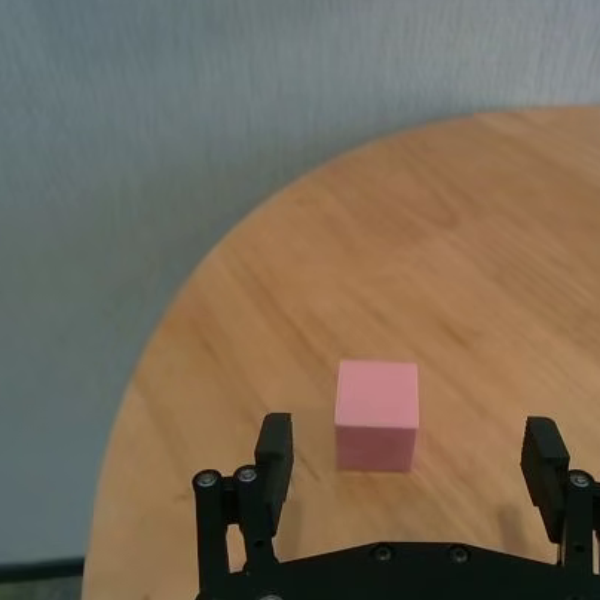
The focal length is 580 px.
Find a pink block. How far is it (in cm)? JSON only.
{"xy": [376, 397], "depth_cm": 21.5}
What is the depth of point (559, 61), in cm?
45.0
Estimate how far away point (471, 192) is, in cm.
37.6
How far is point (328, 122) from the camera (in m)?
0.464
